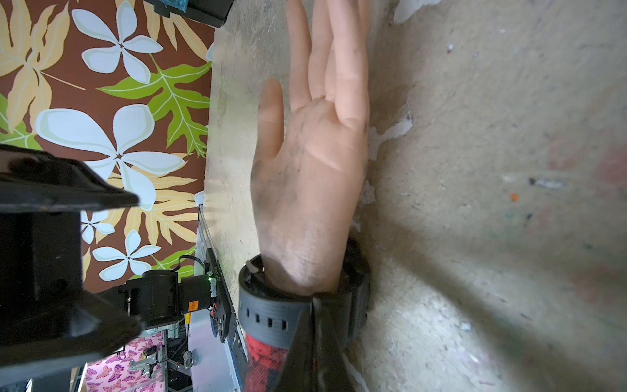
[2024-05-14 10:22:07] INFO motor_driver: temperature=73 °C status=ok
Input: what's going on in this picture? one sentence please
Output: a fake-looking hand with a black cuff around its wrist rests palm up on a worn, stained surface, with a floral patterned cloth and some black equipment off to the side.
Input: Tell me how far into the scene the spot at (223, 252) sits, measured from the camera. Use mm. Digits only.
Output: 447
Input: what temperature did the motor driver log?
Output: the motor driver logged 73 °C.
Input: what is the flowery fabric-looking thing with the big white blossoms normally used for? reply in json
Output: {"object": "floral patterned cloth", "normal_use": "covering or decorating a surface"}
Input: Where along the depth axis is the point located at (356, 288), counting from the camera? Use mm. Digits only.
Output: 113
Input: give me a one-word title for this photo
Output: hand
